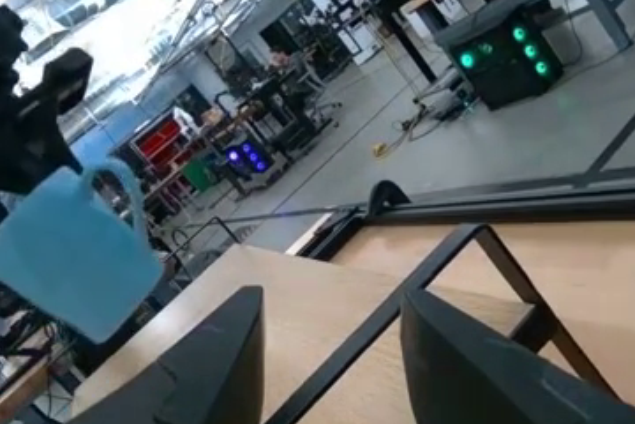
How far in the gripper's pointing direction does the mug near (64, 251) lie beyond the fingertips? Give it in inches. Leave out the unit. 9.2
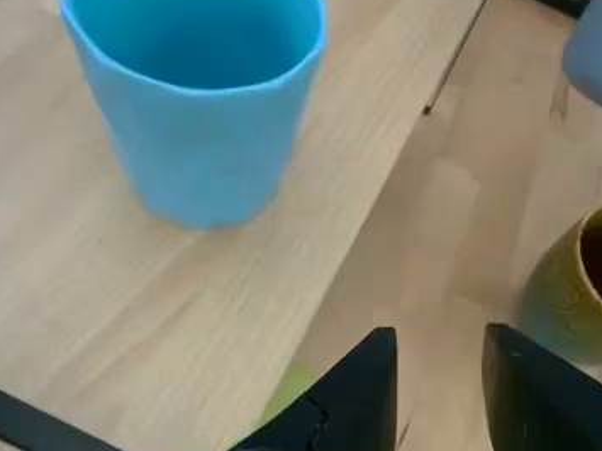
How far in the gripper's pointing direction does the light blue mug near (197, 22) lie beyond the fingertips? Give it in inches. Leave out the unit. 6.2
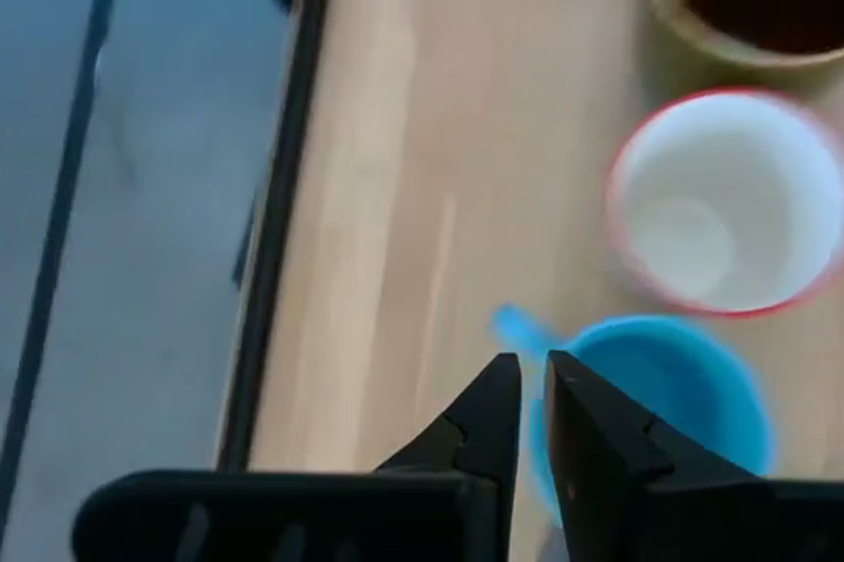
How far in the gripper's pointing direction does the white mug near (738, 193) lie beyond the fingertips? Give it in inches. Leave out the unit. 3.9
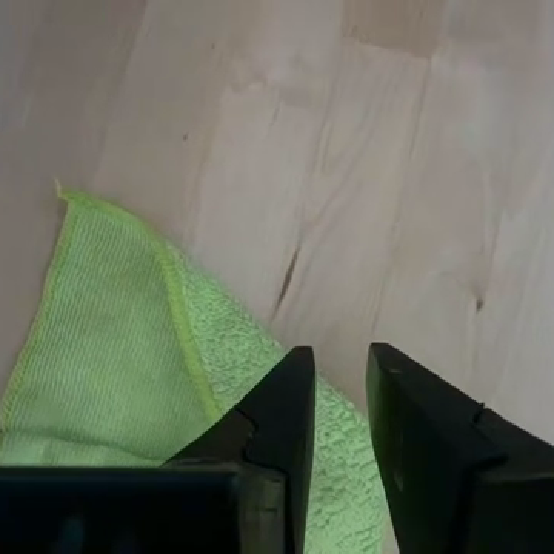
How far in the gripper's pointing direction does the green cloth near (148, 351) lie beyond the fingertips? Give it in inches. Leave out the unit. 3.7
